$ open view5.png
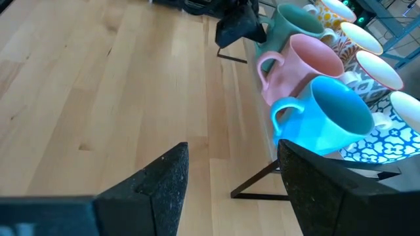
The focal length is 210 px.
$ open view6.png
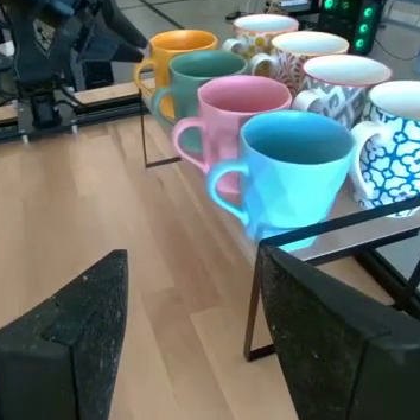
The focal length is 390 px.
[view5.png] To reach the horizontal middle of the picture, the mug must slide left.
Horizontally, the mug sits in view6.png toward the right.
